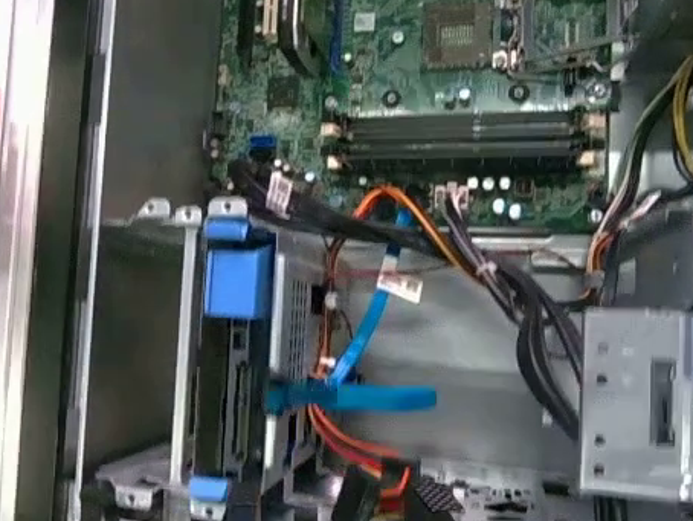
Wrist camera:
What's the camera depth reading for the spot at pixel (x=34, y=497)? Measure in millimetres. 238mm
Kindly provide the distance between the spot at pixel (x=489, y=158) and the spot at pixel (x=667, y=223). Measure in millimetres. 134mm
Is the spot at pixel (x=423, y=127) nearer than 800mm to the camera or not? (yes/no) yes
